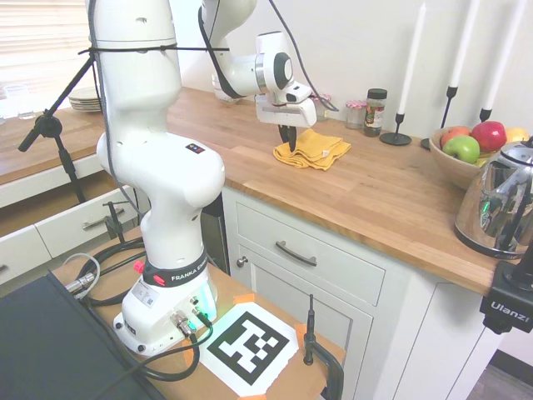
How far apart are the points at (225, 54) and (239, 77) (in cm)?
6.5
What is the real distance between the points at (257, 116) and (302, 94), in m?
0.19
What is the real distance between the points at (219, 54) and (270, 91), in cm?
15.1
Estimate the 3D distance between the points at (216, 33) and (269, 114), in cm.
34.6
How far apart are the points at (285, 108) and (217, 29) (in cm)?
33.1
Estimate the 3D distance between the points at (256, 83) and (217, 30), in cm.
16.8
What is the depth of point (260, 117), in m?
1.02
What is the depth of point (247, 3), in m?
0.60
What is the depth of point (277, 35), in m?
0.82
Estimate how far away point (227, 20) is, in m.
0.62
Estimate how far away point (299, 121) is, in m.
0.93
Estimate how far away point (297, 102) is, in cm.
87.7
